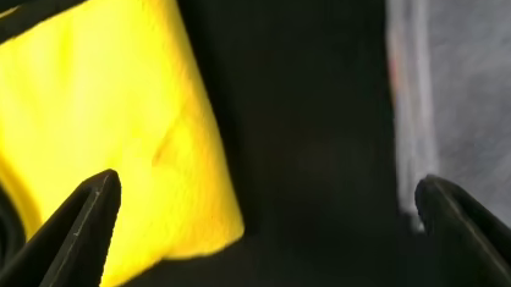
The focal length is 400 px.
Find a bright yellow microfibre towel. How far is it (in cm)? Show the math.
Position in the image: (88, 104)
Edges: (55, 15), (146, 268)
Apparent size = sqrt((146 - 55)**2 + (268 - 15)**2) = 269 px
Physical size ~ 12.3 cm
Depth = focal length * physical size / apparent size = 400 * 12.3 / 269 = 18.3 cm
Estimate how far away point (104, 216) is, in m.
0.108
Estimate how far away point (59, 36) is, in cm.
17.5
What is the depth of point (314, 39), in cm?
20.4
